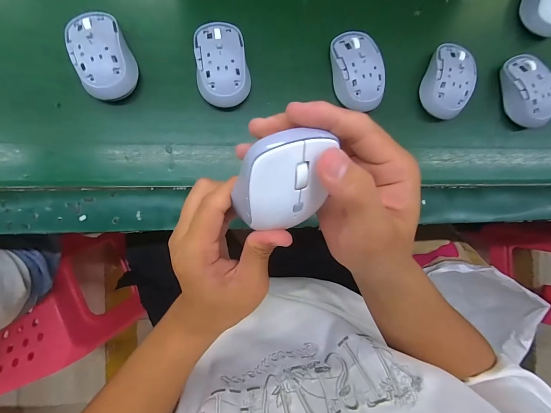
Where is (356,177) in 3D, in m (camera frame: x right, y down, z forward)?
(0.042, -0.015, 0.142)

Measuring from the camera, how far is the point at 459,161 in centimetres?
38.1

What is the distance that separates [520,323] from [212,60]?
0.836 metres

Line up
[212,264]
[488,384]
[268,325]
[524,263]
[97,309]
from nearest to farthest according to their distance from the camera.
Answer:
[212,264], [488,384], [268,325], [97,309], [524,263]

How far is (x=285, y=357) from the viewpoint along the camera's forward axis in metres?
0.305

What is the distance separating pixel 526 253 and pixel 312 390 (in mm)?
1430

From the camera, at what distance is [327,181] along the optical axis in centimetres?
14.3

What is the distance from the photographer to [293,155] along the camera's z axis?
14.4cm

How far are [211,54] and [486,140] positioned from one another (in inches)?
15.16

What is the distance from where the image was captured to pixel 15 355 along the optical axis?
1.851 feet

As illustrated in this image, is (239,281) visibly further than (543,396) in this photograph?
No

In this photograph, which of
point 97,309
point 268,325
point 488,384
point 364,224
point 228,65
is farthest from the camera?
point 97,309

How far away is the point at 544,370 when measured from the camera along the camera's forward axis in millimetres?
1280

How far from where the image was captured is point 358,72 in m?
0.334

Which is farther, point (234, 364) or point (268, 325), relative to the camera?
point (268, 325)

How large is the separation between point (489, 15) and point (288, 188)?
0.458m

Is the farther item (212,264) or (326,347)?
(326,347)

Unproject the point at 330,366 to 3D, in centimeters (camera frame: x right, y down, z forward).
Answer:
(5.6, 16.4, 28.2)

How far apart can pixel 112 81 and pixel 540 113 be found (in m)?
0.535

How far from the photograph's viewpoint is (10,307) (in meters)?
0.452

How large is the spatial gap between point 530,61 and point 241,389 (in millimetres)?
542

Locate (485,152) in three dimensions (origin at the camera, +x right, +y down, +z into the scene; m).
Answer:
(0.296, -0.077, 0.387)

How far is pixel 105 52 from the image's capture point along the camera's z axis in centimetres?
29.8
